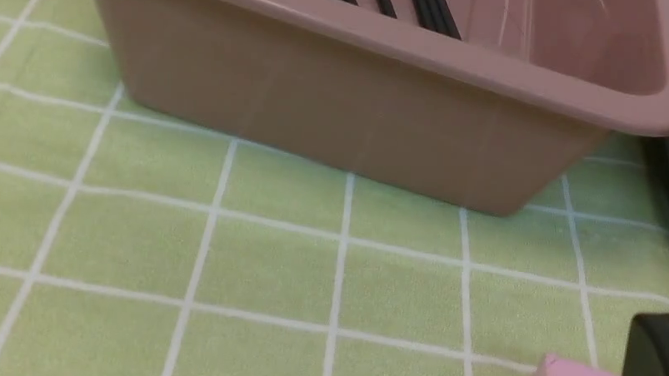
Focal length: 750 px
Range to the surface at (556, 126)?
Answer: 24.0 cm
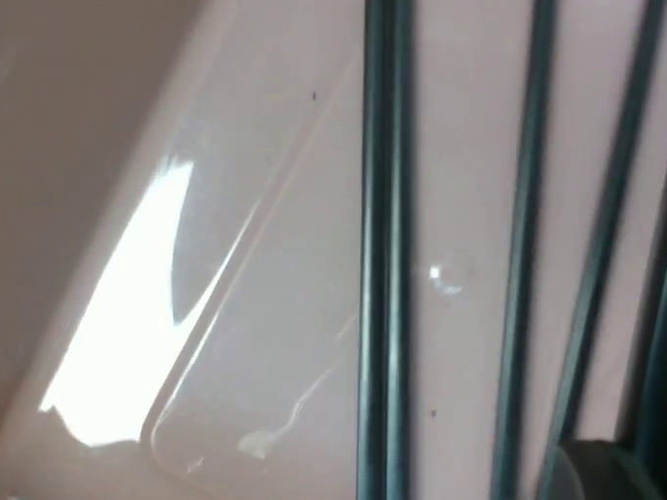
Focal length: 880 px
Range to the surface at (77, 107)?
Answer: 18.9 cm
